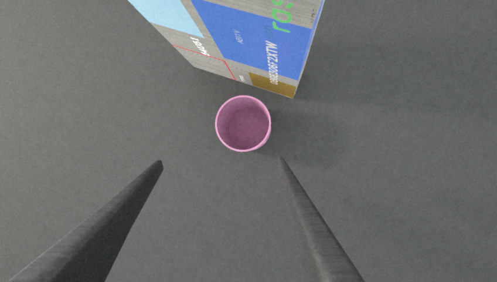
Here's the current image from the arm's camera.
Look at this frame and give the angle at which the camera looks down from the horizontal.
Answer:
roughly 81°
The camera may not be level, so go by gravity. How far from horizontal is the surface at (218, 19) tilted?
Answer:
roughly 90°
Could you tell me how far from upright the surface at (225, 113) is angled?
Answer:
roughly 2°
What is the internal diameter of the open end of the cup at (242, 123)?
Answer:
roughly 46 millimeters
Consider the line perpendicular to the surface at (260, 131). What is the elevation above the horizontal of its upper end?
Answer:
roughly 90°
